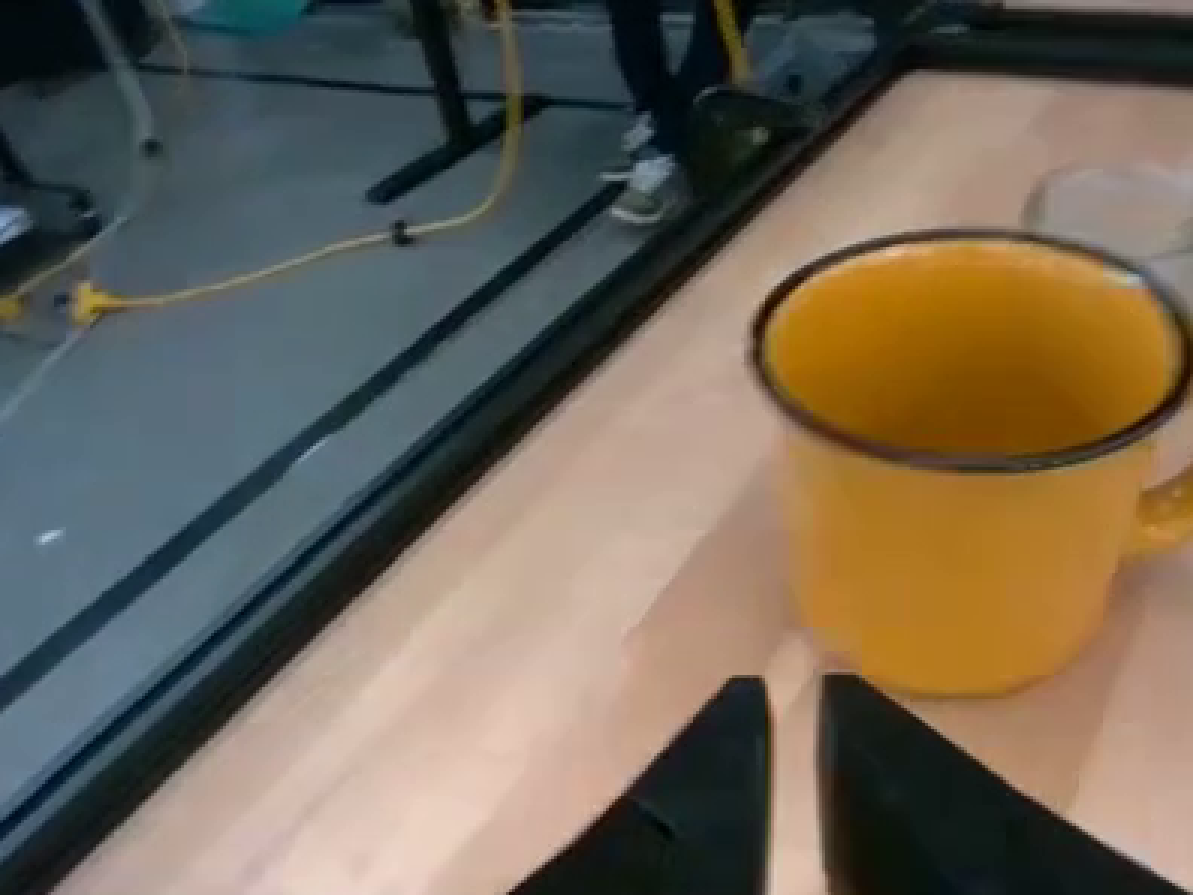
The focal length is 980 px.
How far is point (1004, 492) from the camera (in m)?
0.222
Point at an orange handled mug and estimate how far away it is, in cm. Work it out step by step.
Position in the image: (980, 360)
Endpoints: (984, 229), (1062, 665)
Size in the image = √((1062 - 984)² + (665 - 229)²) = 443 px
True size ≈ 13.0 cm
Distance from the camera = focal length × true size / size in the image = 980 × 13.0 / 443 = 28.8 cm
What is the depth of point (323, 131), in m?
3.371
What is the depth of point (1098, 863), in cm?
6.4
